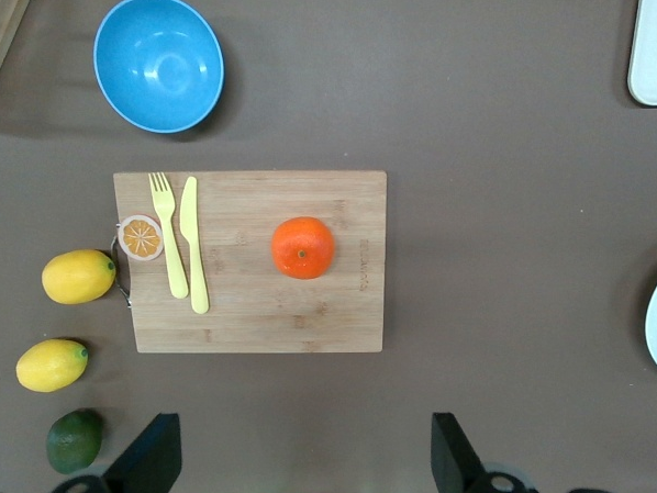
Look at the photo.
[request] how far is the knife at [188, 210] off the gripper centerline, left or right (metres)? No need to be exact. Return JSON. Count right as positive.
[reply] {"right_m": -0.17}
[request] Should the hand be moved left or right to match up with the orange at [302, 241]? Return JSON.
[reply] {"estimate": "left"}
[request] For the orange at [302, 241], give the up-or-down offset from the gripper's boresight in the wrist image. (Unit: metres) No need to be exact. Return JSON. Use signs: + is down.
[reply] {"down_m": -0.06}
